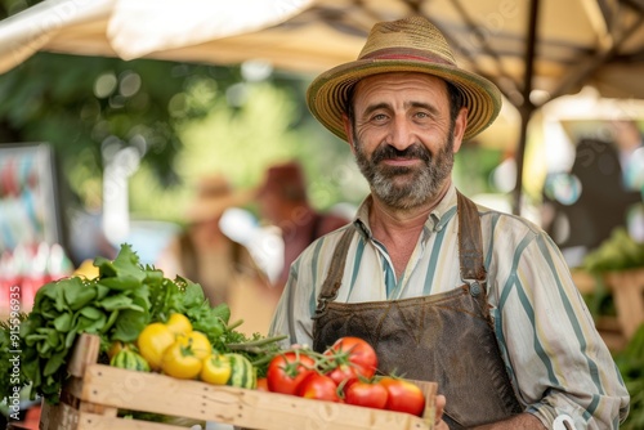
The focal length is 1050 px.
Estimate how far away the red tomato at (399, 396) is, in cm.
261.3
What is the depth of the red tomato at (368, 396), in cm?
259.2
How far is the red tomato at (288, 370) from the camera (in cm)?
268.9
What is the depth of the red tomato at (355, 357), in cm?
277.1
